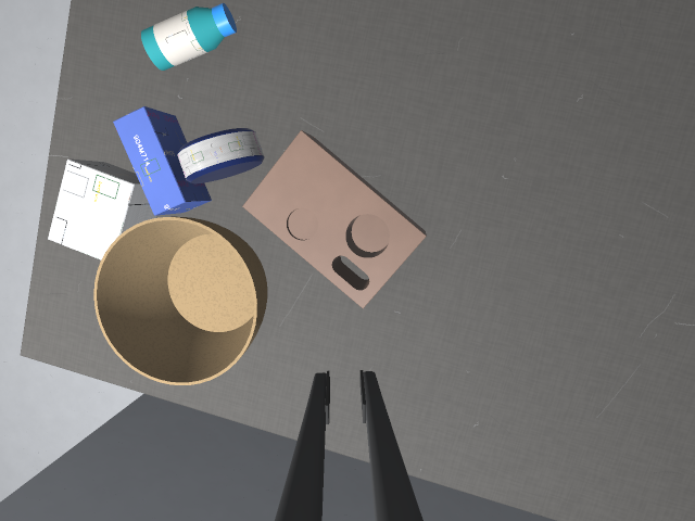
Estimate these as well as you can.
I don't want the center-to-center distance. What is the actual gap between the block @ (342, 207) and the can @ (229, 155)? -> Around 19 mm
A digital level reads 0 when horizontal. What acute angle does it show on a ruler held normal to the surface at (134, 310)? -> Around 12°
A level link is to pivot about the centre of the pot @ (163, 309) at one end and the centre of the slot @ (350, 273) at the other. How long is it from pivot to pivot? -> Around 170 mm
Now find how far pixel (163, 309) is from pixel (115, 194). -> Around 143 mm
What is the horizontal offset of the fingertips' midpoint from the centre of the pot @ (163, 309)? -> Around 211 mm
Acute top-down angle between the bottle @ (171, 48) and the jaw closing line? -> Around 18°
